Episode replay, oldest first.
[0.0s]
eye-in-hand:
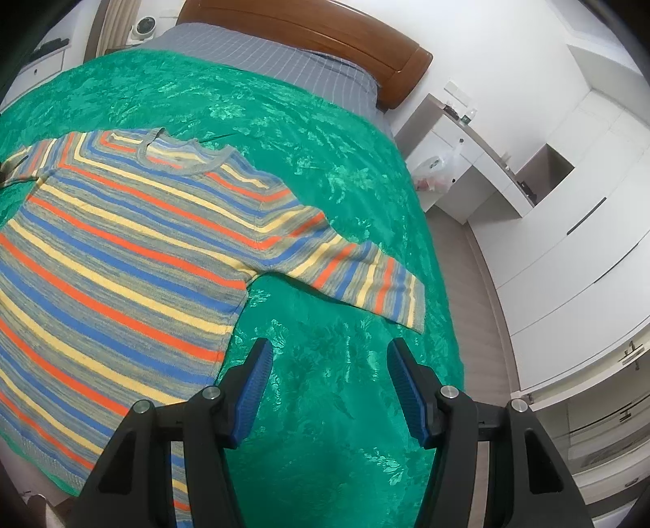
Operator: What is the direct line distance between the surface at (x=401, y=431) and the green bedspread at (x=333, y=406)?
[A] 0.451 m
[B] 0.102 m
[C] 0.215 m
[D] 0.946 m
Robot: B
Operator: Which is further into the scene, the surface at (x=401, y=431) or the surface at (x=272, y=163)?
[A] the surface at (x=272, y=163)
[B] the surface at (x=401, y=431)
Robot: A
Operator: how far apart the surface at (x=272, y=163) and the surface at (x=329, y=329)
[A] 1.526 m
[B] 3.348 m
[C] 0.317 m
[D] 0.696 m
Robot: C
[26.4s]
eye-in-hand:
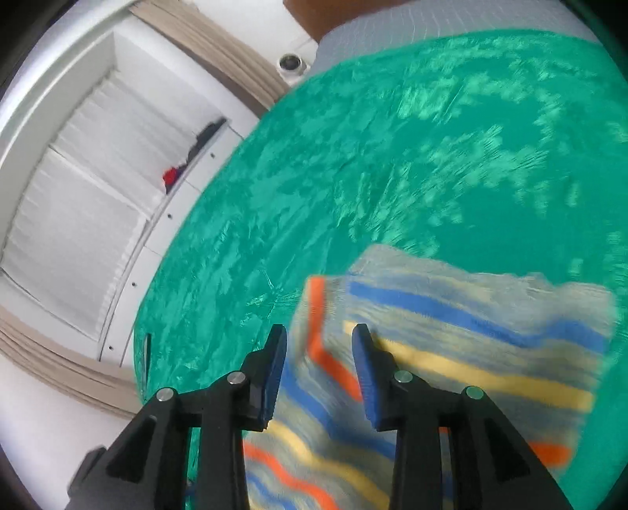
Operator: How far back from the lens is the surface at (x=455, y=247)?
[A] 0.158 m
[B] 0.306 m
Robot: A
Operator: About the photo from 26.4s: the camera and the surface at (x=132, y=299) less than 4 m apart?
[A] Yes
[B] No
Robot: A
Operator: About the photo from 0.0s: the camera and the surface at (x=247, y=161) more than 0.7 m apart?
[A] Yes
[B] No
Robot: B
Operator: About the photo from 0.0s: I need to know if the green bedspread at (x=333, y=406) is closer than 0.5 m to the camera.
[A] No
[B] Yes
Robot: B
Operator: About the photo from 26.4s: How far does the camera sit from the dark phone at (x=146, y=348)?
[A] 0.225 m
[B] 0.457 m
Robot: B
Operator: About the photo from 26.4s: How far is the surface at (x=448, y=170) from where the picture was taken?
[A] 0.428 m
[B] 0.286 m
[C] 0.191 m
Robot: C
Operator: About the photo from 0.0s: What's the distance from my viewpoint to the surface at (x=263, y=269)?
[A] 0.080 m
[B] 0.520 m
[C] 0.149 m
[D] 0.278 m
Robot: D
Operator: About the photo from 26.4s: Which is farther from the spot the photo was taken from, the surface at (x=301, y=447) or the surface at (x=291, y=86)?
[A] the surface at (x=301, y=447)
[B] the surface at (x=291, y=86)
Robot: B
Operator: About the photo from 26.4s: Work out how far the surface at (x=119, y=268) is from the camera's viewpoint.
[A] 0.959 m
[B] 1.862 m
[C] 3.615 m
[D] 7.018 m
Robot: B
